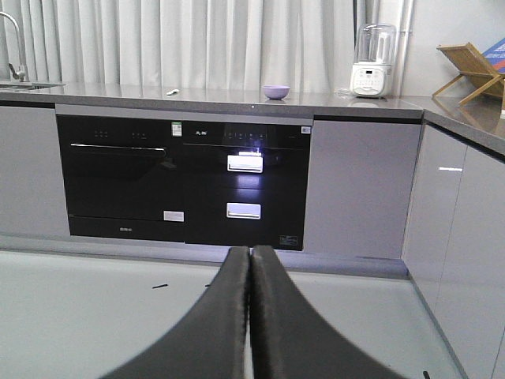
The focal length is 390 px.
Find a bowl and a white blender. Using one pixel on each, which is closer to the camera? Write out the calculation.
Bowl: pixel (276, 91), depth ~ 180.1 cm
White blender: pixel (373, 61), depth ~ 201.2 cm
Compare the depths: 180.1 < 201.2
Answer: bowl
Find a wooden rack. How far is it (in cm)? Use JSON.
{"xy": [473, 67], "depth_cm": 190.0}
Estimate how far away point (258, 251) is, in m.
0.11
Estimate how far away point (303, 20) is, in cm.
218.6
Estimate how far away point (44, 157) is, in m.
1.86
